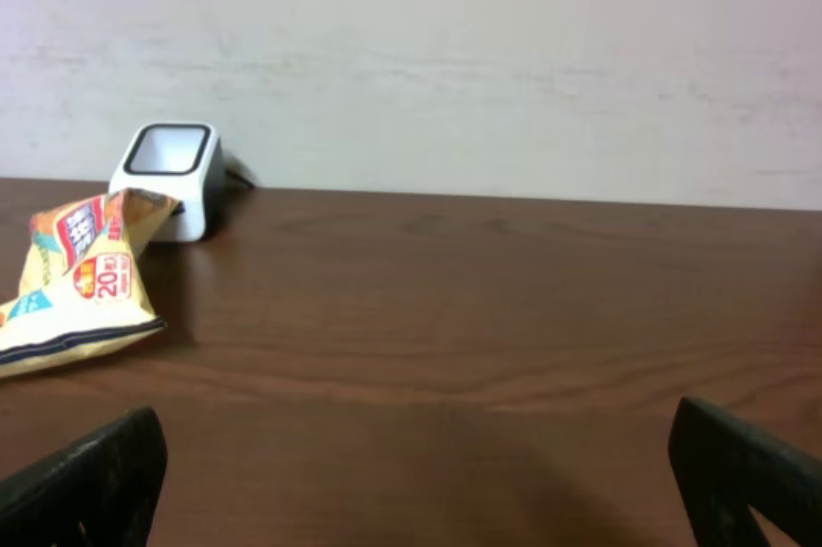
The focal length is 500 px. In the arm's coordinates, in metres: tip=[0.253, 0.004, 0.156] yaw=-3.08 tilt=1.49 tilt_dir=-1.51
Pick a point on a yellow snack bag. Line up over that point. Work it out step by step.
Yellow snack bag: pixel (80, 312)
Spot straight below the gripper: below the image
Error right in the image: about -0.204 m
Error up in the image: about 0.185 m
Image right, in the arm's axes = (cos(yaw), sin(yaw)) = (cos(-3.08), sin(-3.08)) = (-0.998, -0.062)
Image up, in the arm's axes = (-sin(yaw), cos(yaw)) = (0.062, -0.998)
Move = error right * image right + error up * image up = -0.204 * (-0.998, -0.062) + 0.185 * (0.062, -0.998) = (0.215, -0.172) m
Target = tip + move = (0.253, 0.004) + (0.215, -0.172) = (0.468, -0.168) m
Distance to move = sqrt(0.215^2 + (-0.172)^2) = 0.275 m
Lined up before the move (within 0.02 m)? 0.275 >= 0.02, so no
